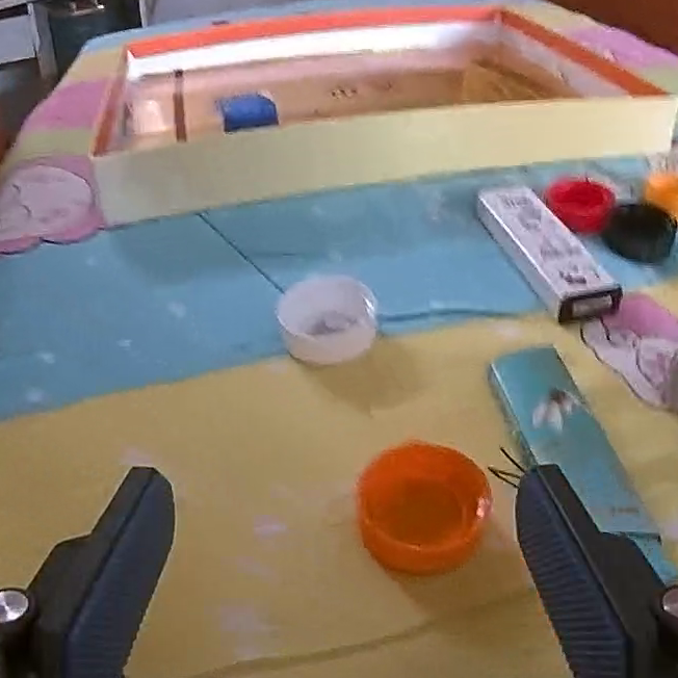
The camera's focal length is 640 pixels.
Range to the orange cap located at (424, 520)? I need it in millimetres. 140 millimetres
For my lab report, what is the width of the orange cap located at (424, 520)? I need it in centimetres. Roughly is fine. 3 centimetres
